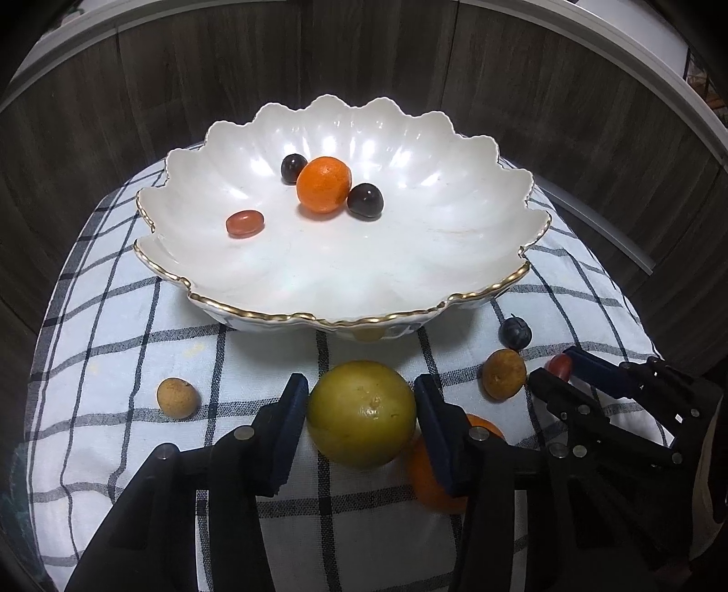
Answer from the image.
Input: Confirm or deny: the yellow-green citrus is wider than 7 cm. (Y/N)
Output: N
